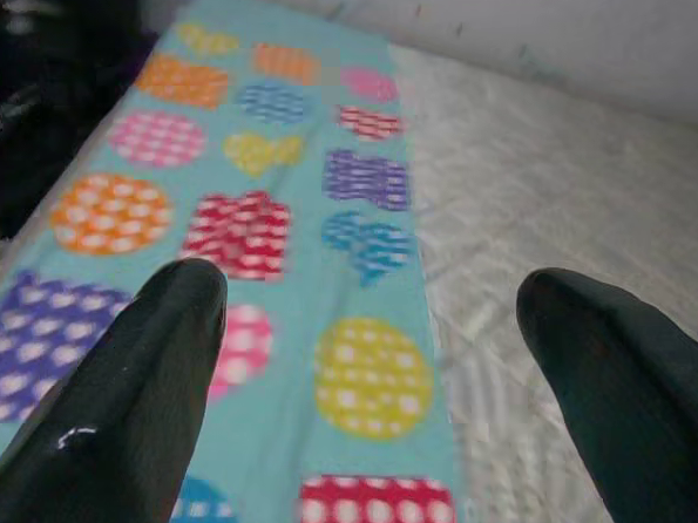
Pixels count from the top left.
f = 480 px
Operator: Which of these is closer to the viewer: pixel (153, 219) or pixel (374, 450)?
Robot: pixel (374, 450)
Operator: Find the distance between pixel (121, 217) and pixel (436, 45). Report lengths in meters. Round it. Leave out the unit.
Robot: 0.70
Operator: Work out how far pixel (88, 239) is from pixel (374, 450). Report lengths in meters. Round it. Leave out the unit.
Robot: 0.25
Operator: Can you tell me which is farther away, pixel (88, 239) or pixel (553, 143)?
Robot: pixel (553, 143)
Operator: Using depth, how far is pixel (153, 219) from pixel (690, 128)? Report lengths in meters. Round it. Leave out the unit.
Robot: 1.03
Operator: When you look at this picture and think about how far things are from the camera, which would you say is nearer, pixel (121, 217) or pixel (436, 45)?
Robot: pixel (121, 217)
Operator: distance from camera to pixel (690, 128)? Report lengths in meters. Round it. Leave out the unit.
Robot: 0.94
